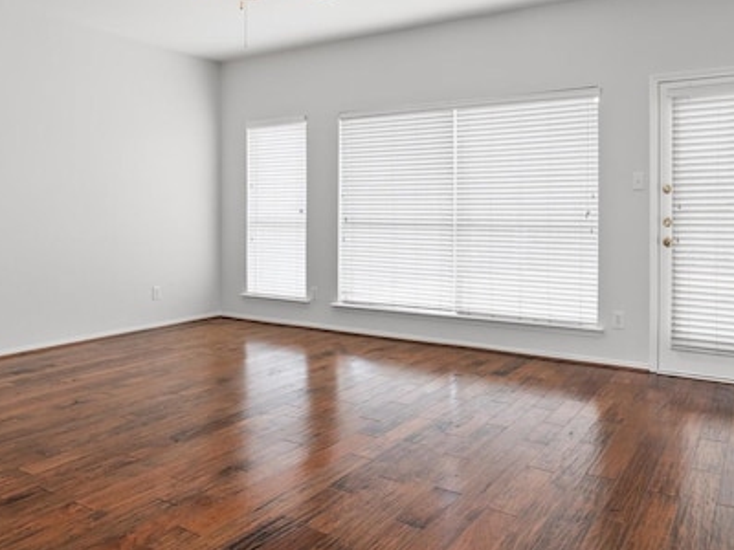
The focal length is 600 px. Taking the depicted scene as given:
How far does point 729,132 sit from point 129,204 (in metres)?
5.23

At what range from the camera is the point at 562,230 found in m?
4.51

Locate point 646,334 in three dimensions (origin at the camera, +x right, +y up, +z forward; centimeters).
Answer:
(203, -43, 419)

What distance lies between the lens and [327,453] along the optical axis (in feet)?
9.78

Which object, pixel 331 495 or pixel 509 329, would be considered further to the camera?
pixel 509 329

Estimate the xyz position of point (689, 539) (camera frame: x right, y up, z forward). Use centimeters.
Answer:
(114, -93, 210)

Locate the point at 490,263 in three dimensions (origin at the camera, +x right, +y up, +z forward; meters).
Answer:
(1.04, 0.11, 4.92)

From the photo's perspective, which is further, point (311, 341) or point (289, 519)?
point (311, 341)

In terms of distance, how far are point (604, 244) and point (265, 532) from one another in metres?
3.15

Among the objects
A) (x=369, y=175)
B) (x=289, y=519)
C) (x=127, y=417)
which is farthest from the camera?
(x=369, y=175)

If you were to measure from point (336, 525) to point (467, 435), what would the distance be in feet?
3.41

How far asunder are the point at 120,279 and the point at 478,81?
12.5ft

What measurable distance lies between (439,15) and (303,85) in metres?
1.74

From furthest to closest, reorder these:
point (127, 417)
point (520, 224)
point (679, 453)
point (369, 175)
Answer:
point (369, 175), point (520, 224), point (127, 417), point (679, 453)

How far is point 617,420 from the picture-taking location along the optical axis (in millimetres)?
3268

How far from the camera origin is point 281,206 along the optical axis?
20.8ft

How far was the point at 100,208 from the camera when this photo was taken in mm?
5768

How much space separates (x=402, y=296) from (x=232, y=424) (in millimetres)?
2396

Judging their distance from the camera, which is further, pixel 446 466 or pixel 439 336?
pixel 439 336

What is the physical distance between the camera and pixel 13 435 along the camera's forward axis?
3409mm

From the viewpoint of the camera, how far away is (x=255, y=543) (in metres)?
2.23

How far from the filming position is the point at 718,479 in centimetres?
254

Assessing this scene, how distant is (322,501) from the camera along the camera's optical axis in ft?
8.25
